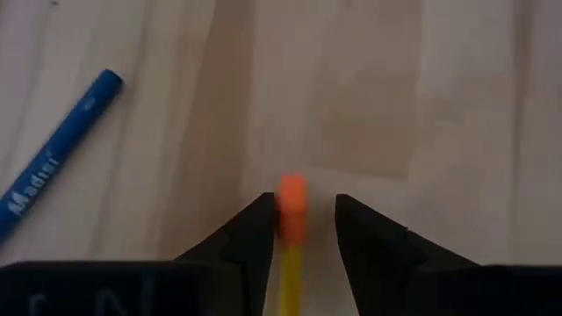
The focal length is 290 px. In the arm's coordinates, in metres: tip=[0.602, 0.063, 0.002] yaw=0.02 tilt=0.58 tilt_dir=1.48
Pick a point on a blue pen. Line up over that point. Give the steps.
Blue pen: pixel (20, 197)
Where the gripper would land: (309, 210)
Gap right in the picture ≈ -0.102 m
Gap up in the picture ≈ 0.004 m
Picture right, in the arm's axes = (cos(yaw), sin(yaw)) = (cos(0.02), sin(0.02)) = (1.000, 0.020)
Picture up, in the arm's axes = (-sin(yaw), cos(yaw)) = (-0.020, 1.000)
Move = gap right × picture right + gap up × picture up = -0.102 × (1.000, 0.020) + 0.004 × (-0.020, 1.000) = (-0.102, 0.002) m
New position = tip + move = (0.602, 0.063) + (-0.102, 0.002) = (0.500, 0.065) m
Length of the move = √((-0.102)² + 0.002²) = 0.102 m
Already lined up (within 0.02 m)? 0.102 ≥ 0.02, so no
